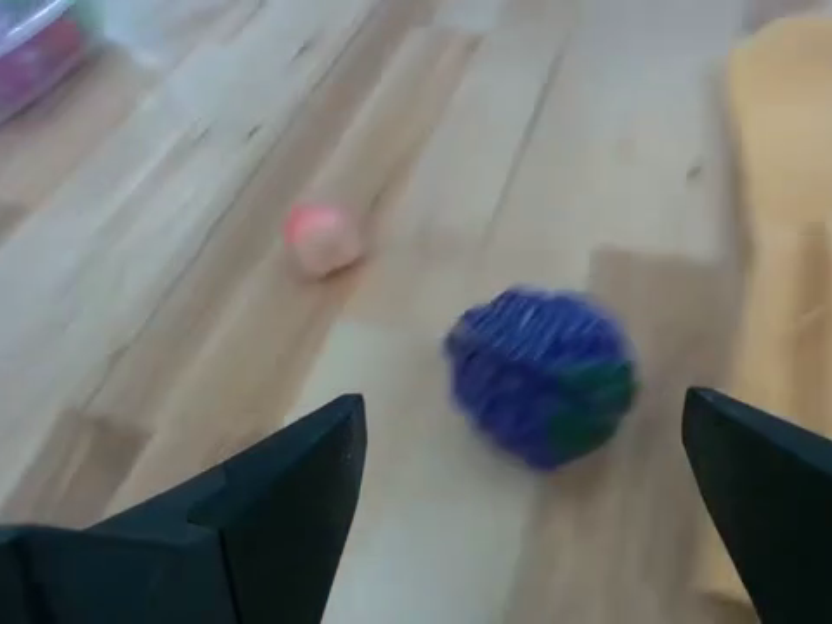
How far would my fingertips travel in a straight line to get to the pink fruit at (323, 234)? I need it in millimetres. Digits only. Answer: 129
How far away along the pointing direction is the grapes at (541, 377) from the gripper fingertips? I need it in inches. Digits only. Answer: 1.1
